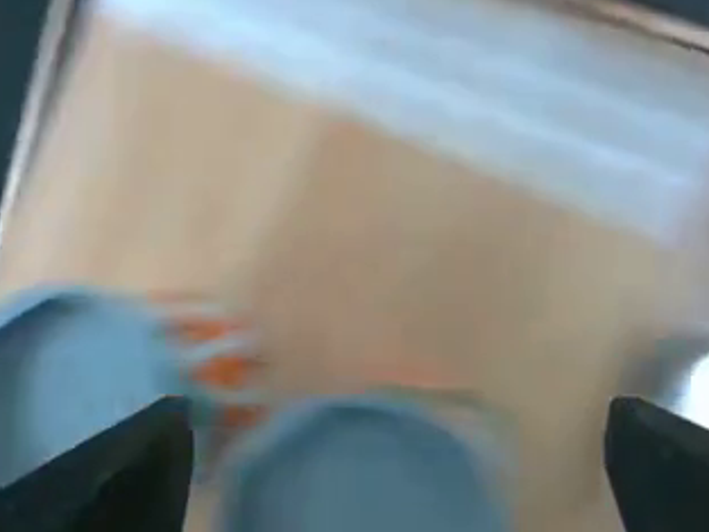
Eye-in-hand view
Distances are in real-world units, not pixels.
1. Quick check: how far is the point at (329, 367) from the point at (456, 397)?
38 mm
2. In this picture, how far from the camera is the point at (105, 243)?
238 mm
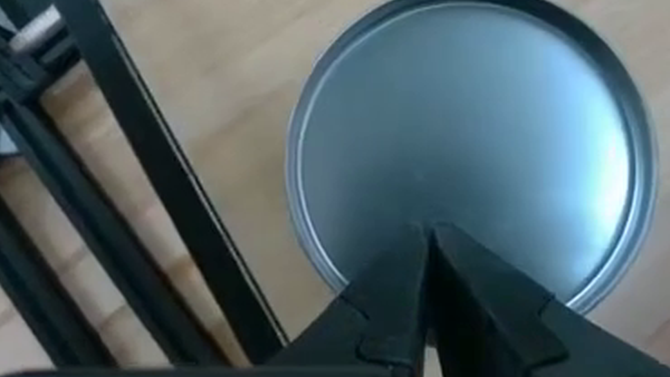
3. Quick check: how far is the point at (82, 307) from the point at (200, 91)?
211 mm
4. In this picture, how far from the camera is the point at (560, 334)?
64 mm
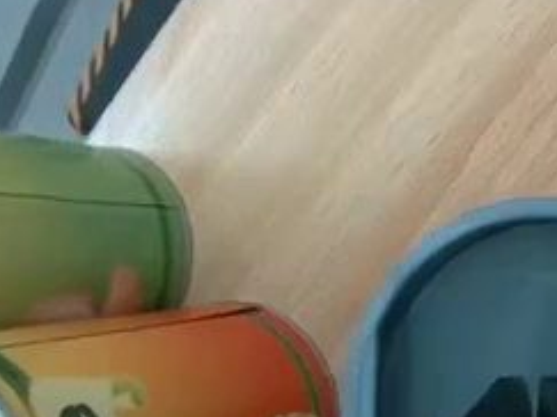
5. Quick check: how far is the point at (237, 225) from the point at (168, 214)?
21 mm
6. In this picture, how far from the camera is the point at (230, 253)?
235 mm
